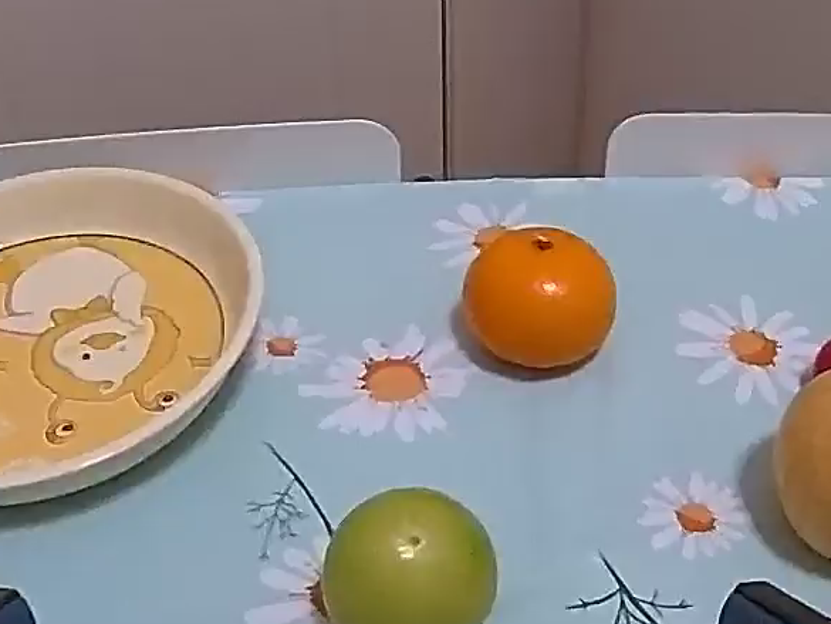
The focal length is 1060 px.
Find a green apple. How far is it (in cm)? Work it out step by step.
Pixel: (408, 580)
Edge pixels: (321, 576), (496, 576)
Apparent size = 496 − 321 = 175 px
Real size ≈ 5.2 cm
Distance from the camera = focal length × real size / apparent size = 1060 × 5.2 / 175 = 31.5 cm
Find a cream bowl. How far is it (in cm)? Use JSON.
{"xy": [70, 202], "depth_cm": 48.8}
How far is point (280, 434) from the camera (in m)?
0.41
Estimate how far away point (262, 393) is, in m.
0.42
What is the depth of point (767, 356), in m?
0.43
